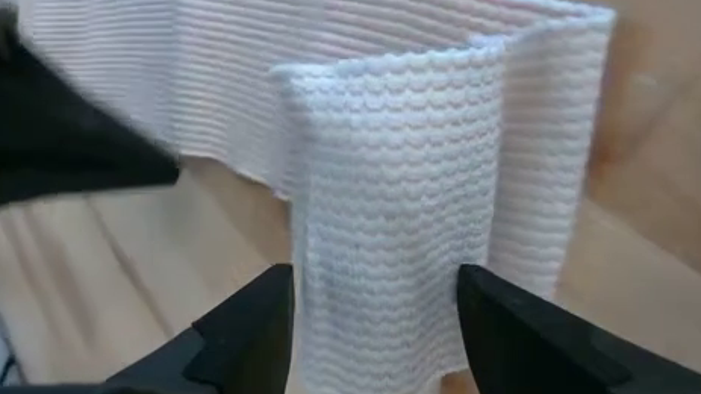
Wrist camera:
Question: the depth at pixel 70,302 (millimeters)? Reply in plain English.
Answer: Pixel 70,302 is at a depth of 323 millimeters.

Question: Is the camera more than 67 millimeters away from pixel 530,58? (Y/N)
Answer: Y

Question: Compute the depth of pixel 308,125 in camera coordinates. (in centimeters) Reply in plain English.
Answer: Along the camera's viewing axis, pixel 308,125 is 10.8 centimeters out.

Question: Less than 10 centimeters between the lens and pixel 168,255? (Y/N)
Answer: N

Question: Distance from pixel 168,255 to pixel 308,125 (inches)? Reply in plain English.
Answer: The estimated distance from pixel 168,255 to pixel 308,125 is 5.9 inches.

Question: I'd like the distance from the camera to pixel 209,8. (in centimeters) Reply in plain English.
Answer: Along the camera's viewing axis, pixel 209,8 is 17.6 centimeters out.

